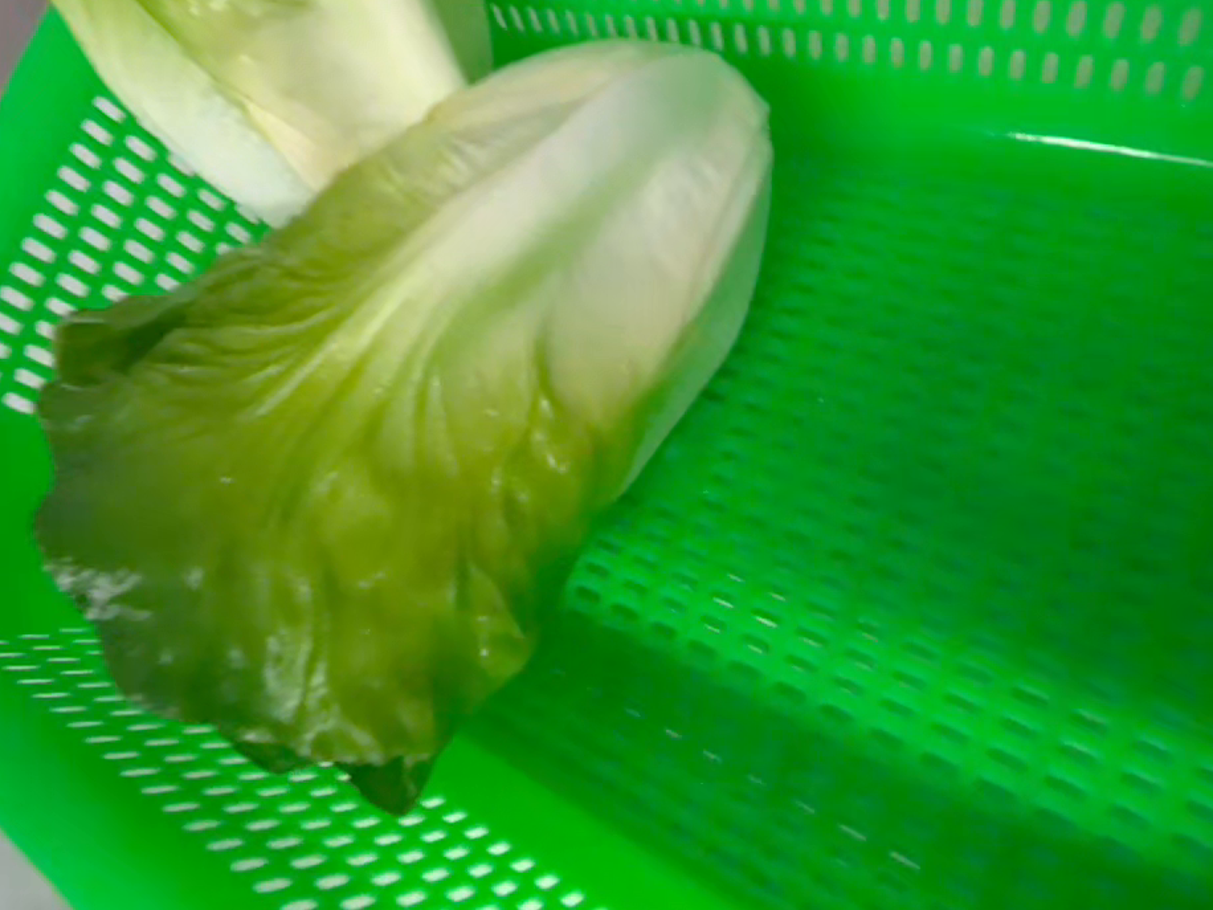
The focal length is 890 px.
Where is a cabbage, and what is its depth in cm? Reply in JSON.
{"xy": [352, 431], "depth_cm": 17.3}
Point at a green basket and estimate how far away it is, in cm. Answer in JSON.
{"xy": [1183, 662], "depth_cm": 18.3}
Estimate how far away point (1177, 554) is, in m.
0.19
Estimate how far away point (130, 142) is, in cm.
26.5
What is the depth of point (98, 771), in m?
0.19
